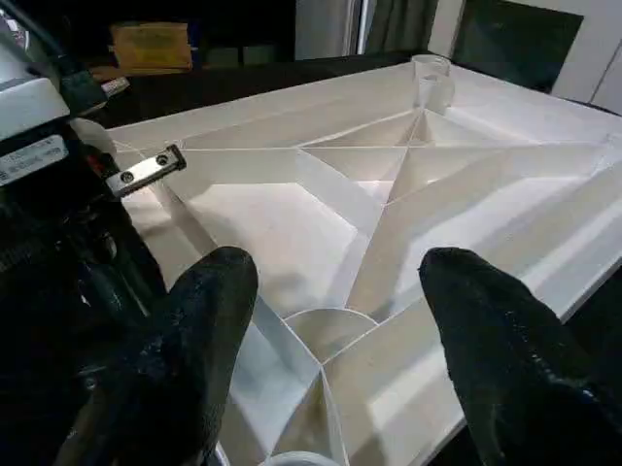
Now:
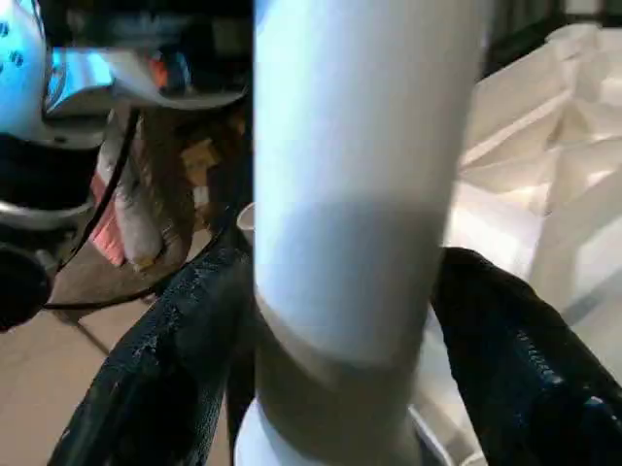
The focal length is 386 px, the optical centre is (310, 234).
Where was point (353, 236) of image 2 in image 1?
out of view
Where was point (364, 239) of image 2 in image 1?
out of view
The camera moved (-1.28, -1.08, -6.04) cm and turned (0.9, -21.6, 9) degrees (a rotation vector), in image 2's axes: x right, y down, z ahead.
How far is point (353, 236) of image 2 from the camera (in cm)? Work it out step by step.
Same point in image 1: out of view, so can't triangulate
Estimated depth ≈ 7.3 cm
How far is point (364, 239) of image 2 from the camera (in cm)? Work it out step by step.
Same point in image 1: out of view, so can't triangulate
Estimated depth ≈ 7.3 cm
